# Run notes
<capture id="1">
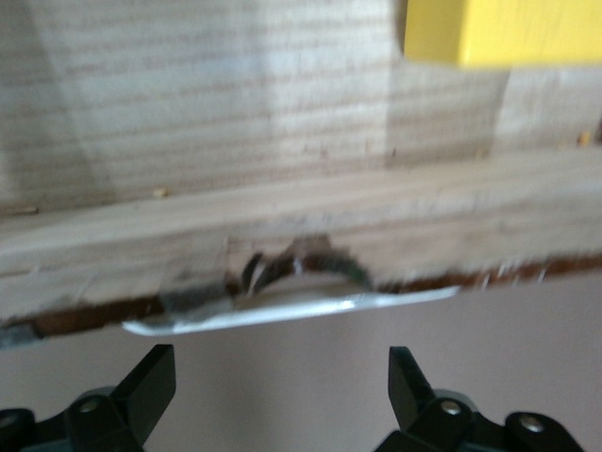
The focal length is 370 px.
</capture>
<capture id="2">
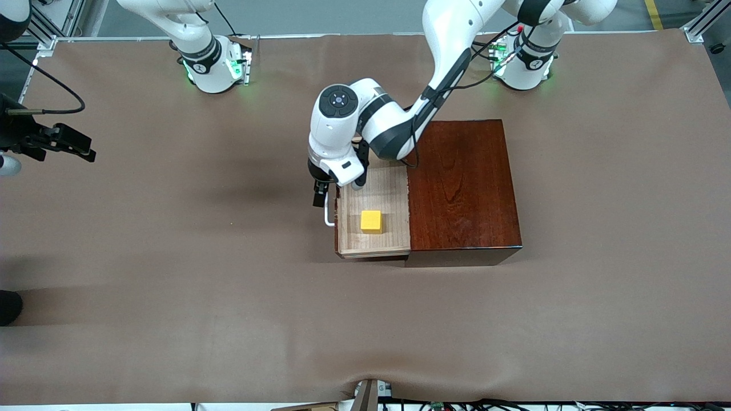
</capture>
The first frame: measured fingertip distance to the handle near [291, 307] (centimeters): 4.7
